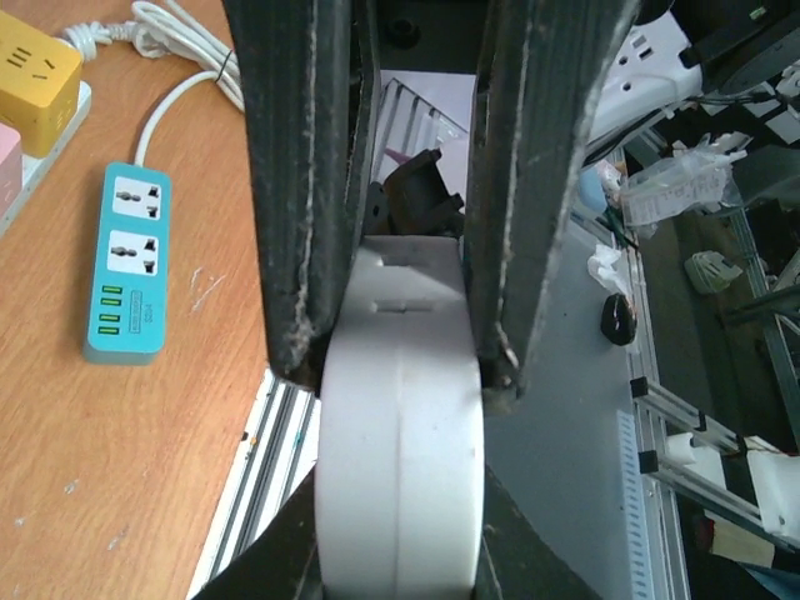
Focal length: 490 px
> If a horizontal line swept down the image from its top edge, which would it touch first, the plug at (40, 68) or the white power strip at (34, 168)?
The plug
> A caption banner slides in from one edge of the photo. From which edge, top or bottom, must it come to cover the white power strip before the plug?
Bottom
